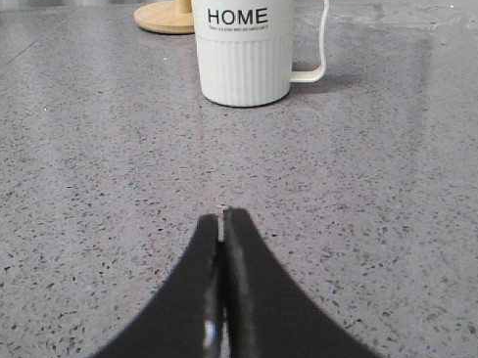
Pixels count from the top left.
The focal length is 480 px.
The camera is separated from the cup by 0.361 m.
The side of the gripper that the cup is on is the right.
